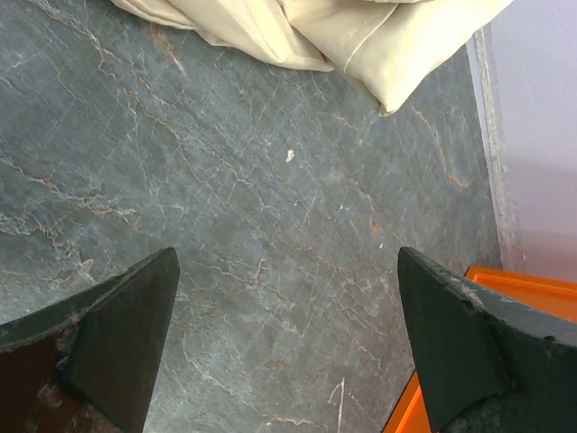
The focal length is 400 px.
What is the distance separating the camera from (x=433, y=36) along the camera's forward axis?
214mm

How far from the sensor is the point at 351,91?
1.066 ft

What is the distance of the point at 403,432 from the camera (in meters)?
0.405

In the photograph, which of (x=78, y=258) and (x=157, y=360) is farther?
(x=78, y=258)

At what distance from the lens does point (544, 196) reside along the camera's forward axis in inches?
21.13

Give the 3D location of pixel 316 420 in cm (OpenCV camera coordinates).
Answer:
(2.3, 16.7, 32.9)

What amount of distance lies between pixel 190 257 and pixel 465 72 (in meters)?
0.417

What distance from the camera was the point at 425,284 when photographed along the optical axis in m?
0.114

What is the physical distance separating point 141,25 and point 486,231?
527 millimetres

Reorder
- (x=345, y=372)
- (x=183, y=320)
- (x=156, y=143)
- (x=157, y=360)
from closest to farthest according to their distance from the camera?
(x=157, y=360) → (x=156, y=143) → (x=183, y=320) → (x=345, y=372)

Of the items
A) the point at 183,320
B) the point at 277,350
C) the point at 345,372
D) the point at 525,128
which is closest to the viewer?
the point at 183,320

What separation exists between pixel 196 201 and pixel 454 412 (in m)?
0.176

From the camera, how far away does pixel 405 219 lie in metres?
0.404

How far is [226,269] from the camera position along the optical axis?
0.253 m

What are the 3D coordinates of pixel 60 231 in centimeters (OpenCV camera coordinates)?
(-10.5, 0.7, 18.4)

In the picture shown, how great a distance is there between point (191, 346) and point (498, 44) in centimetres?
47.8

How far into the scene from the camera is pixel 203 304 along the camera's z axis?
0.243 metres

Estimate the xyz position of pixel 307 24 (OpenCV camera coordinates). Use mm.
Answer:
(12, -119, 243)

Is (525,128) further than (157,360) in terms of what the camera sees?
Yes

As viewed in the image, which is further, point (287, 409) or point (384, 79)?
point (287, 409)

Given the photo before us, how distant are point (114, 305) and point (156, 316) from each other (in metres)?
0.029

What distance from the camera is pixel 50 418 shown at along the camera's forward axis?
0.077 meters

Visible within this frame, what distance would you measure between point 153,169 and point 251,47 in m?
0.086
